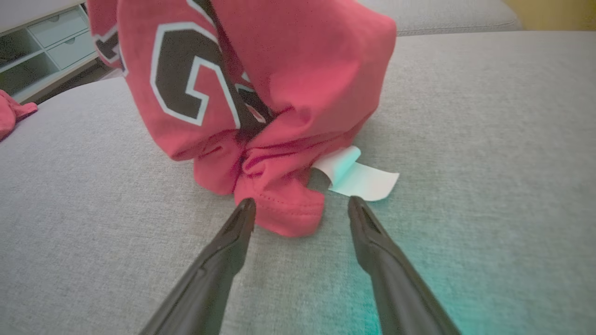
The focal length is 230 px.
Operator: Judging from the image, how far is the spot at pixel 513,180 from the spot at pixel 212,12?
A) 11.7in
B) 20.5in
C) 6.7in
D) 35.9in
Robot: C)
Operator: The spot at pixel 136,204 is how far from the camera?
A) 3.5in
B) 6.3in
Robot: B)
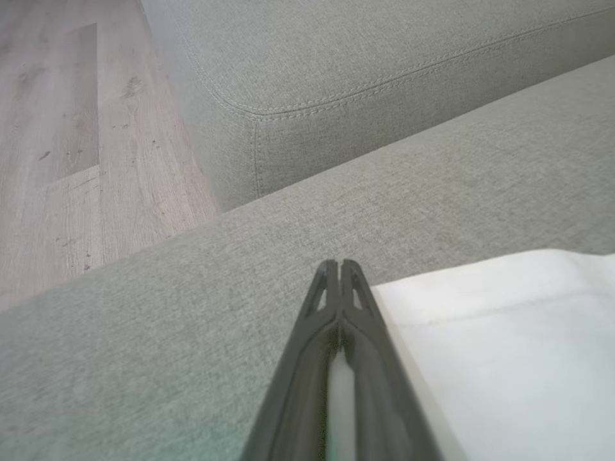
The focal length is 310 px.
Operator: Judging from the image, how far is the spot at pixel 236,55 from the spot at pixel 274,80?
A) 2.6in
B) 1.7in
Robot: A)
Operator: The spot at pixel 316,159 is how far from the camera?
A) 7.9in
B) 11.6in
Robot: B)
